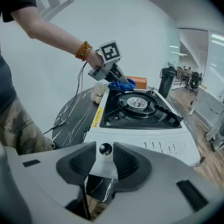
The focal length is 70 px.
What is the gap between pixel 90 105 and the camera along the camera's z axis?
0.363 metres

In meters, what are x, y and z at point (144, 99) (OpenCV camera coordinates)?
(0.121, -0.048, 0.235)

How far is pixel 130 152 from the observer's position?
7.6cm

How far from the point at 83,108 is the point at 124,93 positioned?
0.230m

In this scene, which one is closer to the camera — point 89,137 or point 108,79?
point 89,137

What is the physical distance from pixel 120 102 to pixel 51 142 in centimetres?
29.6

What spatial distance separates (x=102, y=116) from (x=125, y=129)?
0.218 feet

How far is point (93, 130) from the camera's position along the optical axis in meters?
0.138

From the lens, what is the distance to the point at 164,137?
11.5 centimetres

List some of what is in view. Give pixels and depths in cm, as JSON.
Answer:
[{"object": "small black knob", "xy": [104, 149], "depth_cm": 10.6}]

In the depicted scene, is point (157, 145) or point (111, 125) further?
point (111, 125)

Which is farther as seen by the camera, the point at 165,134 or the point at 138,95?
the point at 138,95

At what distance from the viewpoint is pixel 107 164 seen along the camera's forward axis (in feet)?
0.316

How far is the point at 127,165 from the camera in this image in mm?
74

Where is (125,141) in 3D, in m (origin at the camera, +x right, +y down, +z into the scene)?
(0.027, 0.058, 0.123)

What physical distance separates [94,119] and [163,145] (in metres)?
0.160

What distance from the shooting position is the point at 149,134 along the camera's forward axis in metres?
0.125

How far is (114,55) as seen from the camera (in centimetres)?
18.2
